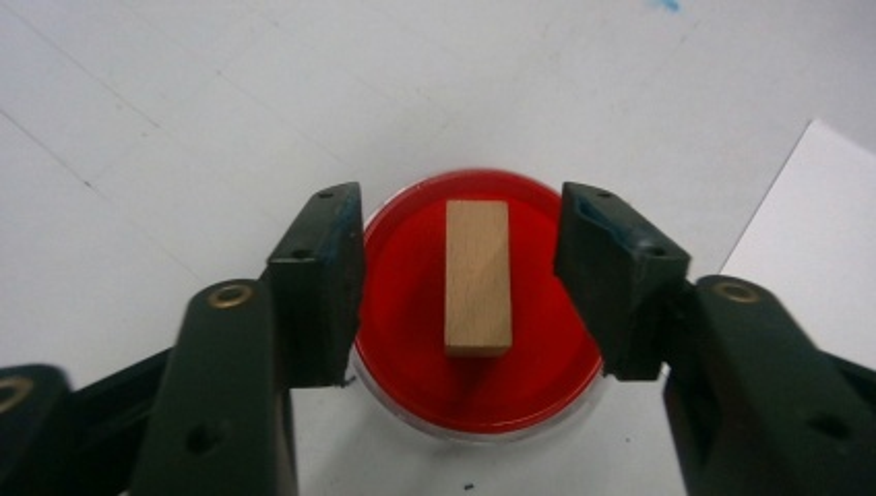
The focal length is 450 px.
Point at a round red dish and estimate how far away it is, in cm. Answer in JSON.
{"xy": [470, 395], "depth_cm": 11.7}
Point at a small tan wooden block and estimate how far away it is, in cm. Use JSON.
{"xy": [478, 263], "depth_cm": 10.5}
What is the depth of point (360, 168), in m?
0.155
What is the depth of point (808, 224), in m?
0.149
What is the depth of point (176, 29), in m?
0.174
